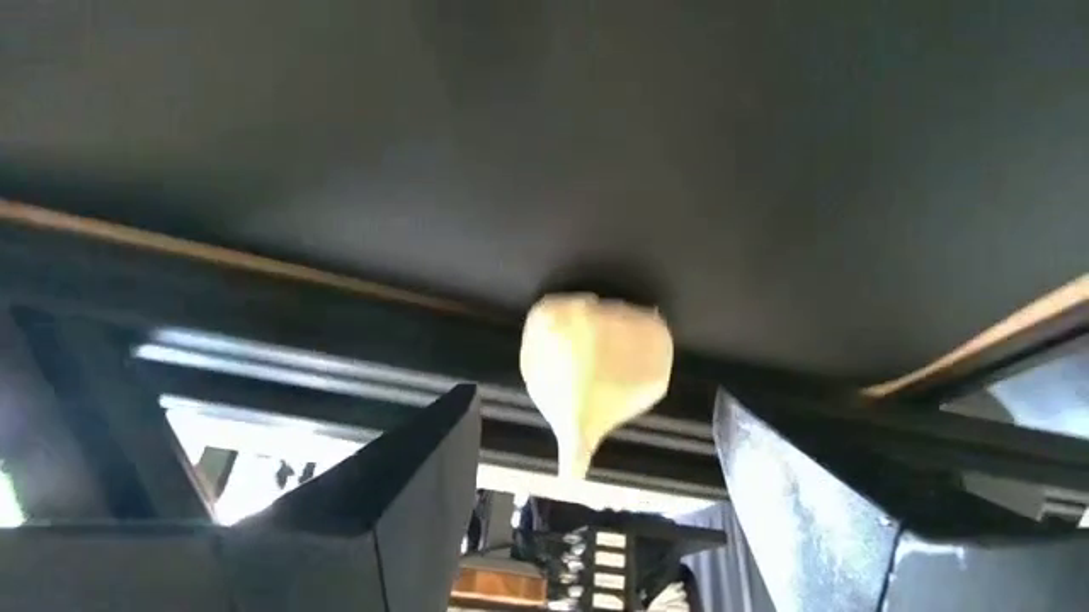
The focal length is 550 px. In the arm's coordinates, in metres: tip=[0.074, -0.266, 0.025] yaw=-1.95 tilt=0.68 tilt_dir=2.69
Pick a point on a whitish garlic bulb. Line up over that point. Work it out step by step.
Whitish garlic bulb: at (592, 362)
Where the gripper would land: (600, 382)
Offset right in the picture ≈ -0.002 m
Offset up in the picture ≈ 0.001 m
Picture right, in the arm's axes = (cos(yaw), sin(yaw)) = (cos(-1.95), sin(-1.95)) = (-0.370, -0.929)
Picture up, in the arm's axes = (-sin(yaw), cos(yaw)) = (0.929, -0.370)
Move = offset right × picture right + offset up × picture up = -0.002 × (-0.370, -0.929) + 0.001 × (0.929, -0.370) = (0.002, 0.001) m
New position = tip + move = (0.074, -0.266) + (0.002, 0.001) = (0.076, -0.265) m
Distance to move = √(0.002² + 0.001²) = 0.002 m
Lined up already (within 0.02 m)? 0.002 < 0.02, so yes
